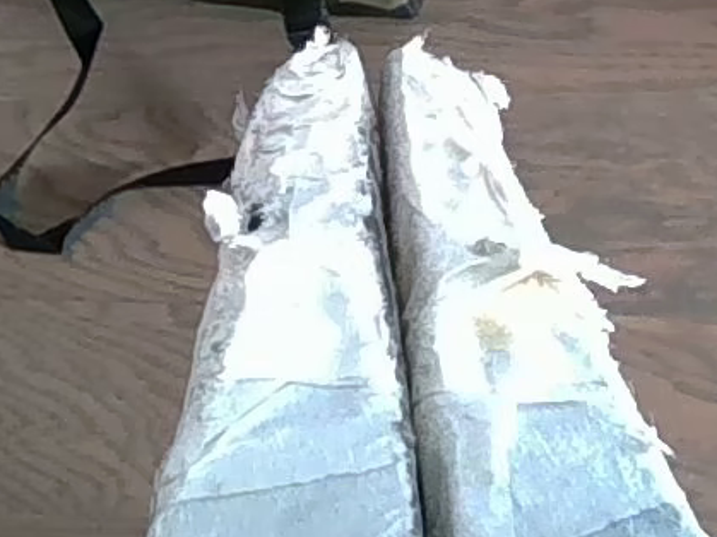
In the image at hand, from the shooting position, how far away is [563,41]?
740 millimetres

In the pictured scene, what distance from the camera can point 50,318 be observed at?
68.8 centimetres

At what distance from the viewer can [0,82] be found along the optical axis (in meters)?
0.712

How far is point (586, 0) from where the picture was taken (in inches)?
29.41

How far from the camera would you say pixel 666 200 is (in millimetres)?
725

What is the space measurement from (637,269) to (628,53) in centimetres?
14.6

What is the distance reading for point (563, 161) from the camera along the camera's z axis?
0.726 metres

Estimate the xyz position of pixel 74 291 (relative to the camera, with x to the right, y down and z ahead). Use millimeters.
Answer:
(-184, 14, 692)

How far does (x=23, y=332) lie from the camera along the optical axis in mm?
686

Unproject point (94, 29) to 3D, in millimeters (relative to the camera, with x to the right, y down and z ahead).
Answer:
(-162, -144, 642)

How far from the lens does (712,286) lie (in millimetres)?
718

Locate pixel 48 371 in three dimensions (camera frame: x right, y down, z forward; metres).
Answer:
(-0.197, 0.064, 0.683)

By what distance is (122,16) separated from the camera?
725 mm
